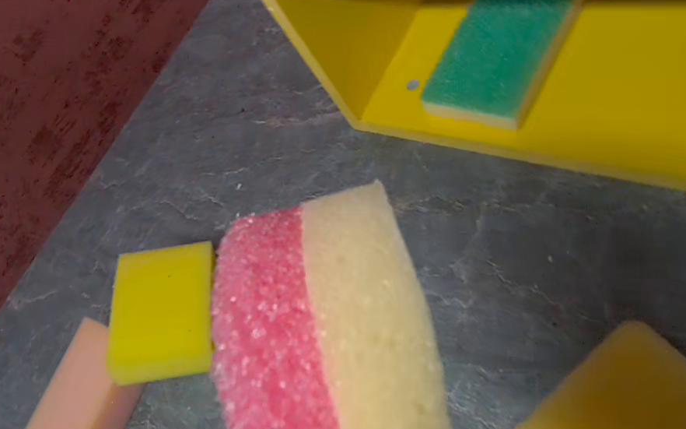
Along the camera's viewing axis, the spot at [143, 210] is 50.4 centimetres out.
Between the spot at [423, 332] and the spot at [319, 138], the lens is nearest to the spot at [423, 332].
The distance between the lens and the spot at [242, 208] is 43.5 centimetres.
Seen from the camera, the spot at [245, 83] lies at a depth of 52.1 centimetres.
The spot at [294, 262] lies at roughly 8.7 centimetres from the camera.
The spot at [245, 83] lies at a distance from the spot at [242, 208] of about 14.6 centimetres.
Relative to the camera, the spot at [54, 330] sits at a depth of 48.3 centimetres.
